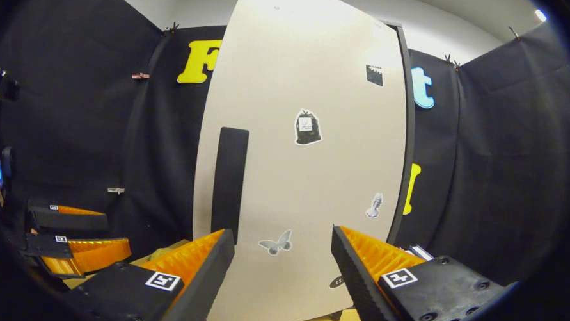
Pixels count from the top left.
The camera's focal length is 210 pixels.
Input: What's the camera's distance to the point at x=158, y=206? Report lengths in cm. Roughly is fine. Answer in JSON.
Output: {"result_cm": 87}
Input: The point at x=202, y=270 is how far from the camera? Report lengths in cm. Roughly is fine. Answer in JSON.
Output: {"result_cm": 9}
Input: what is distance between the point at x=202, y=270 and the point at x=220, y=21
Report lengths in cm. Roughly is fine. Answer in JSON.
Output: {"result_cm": 142}
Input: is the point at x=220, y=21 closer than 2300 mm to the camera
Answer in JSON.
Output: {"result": true}
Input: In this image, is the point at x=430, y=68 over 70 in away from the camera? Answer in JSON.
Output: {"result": false}
